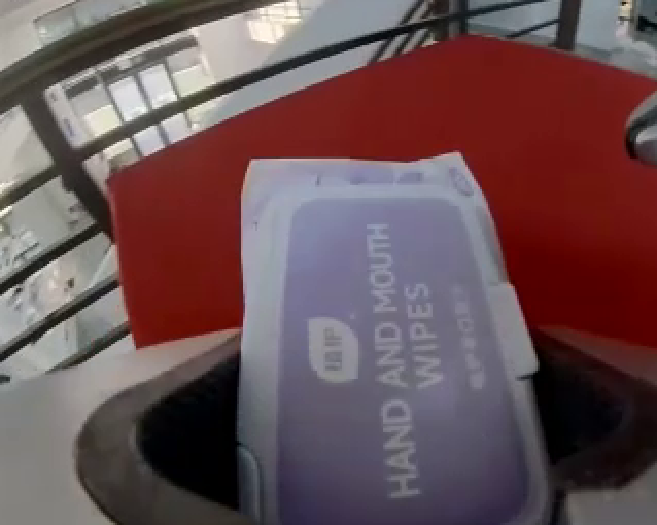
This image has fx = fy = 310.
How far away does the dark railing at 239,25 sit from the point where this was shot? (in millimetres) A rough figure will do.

5802 mm

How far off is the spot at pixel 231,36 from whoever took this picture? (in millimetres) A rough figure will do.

5938 mm

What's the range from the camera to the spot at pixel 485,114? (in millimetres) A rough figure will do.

491 mm

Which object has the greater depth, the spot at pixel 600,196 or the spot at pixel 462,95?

the spot at pixel 462,95

